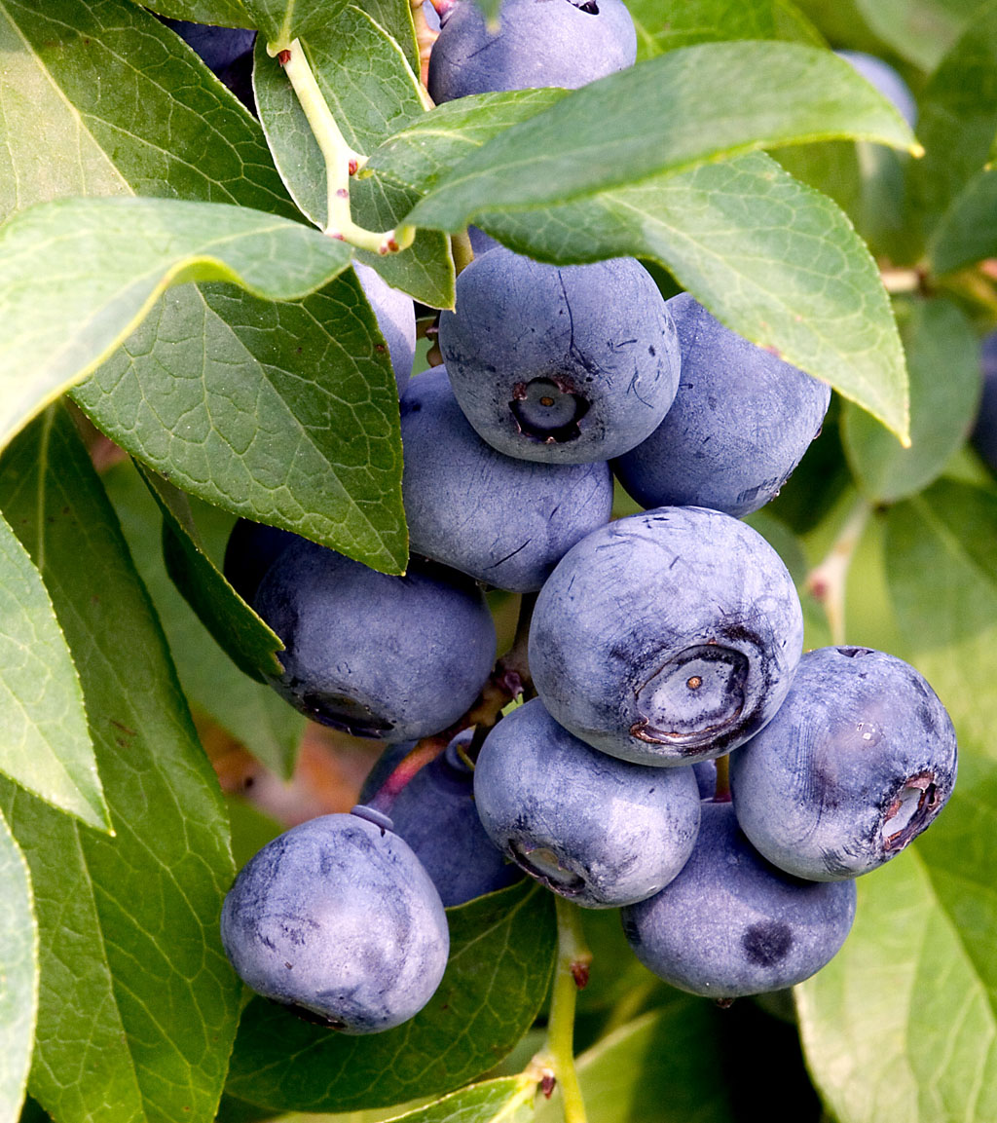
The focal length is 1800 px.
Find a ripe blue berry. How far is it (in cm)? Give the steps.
Position in the image: (737, 917)
Endpoints: (622, 917), (851, 919)
Apparent size = sqrt((851 - 622)**2 + (919 - 917)**2) = 229 px
Actual size ~ 1.6 cm
Depth = focal length * actual size / apparent size = 1800 * 1.6 / 229 = 12.6 cm
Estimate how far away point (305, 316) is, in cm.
11.3
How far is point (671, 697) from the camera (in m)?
0.110
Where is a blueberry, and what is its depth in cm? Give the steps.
Position in the image: (666, 636)
Endpoints: (535, 683), (793, 588)
Apparent size = sqrt((793 - 535)**2 + (683 - 588)**2) = 275 px
Actual size ~ 1.7 cm
Depth = focal length * actual size / apparent size = 1800 * 1.7 / 275 = 11.1 cm
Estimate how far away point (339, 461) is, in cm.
11.3
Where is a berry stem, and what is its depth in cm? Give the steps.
Position in the image: (335, 159)
Endpoints: (285, 46), (375, 253)
Apparent size = sqrt((375 - 285)**2 + (253 - 46)**2) = 226 px
Actual size ~ 1.4 cm
Depth = focal length * actual size / apparent size = 1800 * 1.4 / 226 = 11.2 cm
